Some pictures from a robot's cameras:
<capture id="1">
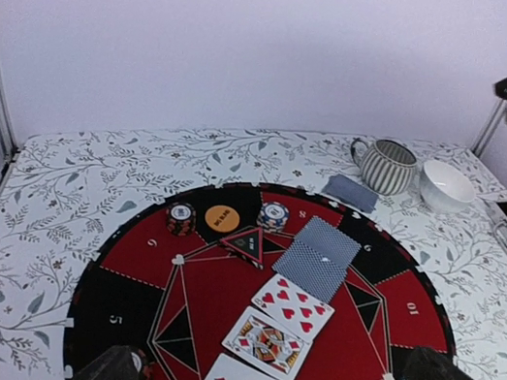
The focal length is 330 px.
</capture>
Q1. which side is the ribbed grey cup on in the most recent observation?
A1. Right

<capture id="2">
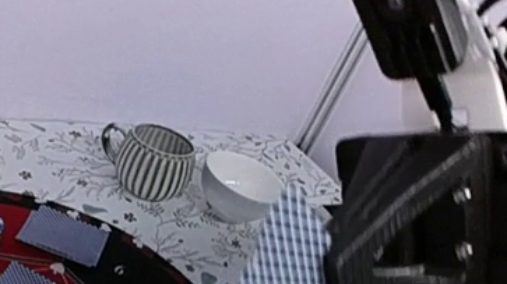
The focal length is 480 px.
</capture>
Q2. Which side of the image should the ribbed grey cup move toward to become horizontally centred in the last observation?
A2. Right

